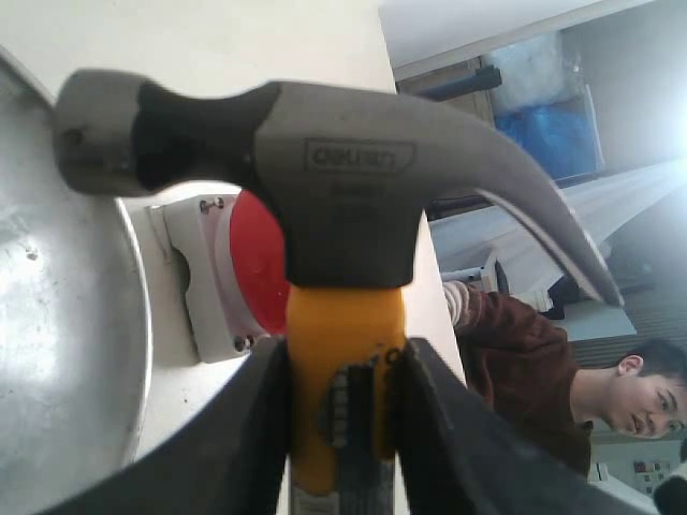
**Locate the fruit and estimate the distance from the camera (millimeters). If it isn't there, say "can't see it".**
can't see it

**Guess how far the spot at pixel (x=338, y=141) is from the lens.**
Around 91mm.

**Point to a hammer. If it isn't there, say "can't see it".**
(x=344, y=182)

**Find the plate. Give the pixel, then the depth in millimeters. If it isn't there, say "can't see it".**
(x=64, y=355), 195mm

